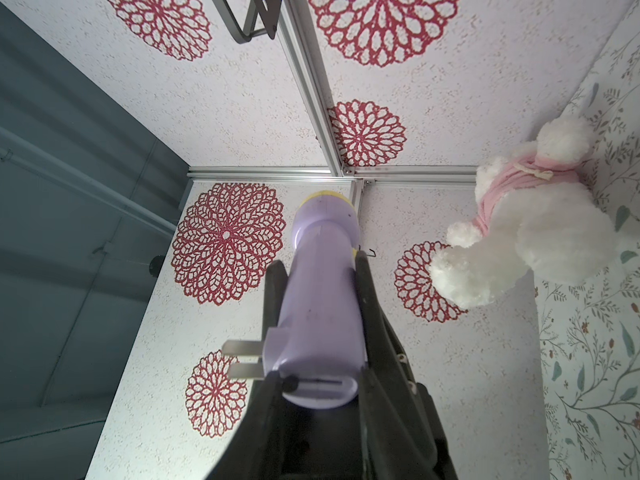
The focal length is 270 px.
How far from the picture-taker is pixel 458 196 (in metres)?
0.644

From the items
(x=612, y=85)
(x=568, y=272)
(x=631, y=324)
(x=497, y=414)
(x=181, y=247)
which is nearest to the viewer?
(x=568, y=272)

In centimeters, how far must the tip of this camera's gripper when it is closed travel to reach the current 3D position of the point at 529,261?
26.5

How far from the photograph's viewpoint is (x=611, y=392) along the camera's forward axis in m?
0.285

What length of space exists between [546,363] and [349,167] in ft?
1.774

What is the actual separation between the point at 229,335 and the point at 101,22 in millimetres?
646

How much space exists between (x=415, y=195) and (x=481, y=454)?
50.1cm

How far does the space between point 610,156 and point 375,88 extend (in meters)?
0.342

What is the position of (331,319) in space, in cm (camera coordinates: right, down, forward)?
(0.4, 2.6, 9.3)

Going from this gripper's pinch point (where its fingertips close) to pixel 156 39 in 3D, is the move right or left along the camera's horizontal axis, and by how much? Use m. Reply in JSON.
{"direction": "left", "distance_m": 0.298}

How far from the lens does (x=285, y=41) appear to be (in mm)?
405

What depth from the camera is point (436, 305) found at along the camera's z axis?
0.577 meters

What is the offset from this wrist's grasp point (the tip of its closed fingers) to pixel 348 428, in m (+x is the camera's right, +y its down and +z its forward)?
(0.010, 0.017, 0.006)

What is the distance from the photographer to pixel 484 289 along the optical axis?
1.028 feet

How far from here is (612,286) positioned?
0.958ft

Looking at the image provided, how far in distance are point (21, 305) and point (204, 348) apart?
7.551 feet

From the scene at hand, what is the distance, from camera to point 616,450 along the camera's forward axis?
0.902 feet

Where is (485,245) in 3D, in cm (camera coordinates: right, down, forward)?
(21.1, 0.6, 34.1)

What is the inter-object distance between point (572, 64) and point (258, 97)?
532 millimetres

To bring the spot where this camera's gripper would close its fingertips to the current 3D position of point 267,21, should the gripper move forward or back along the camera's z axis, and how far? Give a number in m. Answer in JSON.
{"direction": "forward", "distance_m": 0.208}

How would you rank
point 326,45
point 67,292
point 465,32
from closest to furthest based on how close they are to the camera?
point 465,32
point 326,45
point 67,292

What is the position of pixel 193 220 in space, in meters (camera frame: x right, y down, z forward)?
(-0.400, -0.058, 0.853)

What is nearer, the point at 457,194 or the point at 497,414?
the point at 497,414

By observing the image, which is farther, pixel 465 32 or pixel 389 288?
pixel 389 288

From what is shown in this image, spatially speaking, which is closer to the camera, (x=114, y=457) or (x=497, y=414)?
(x=497, y=414)

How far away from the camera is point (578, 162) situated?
0.333 metres

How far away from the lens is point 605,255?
0.231 meters
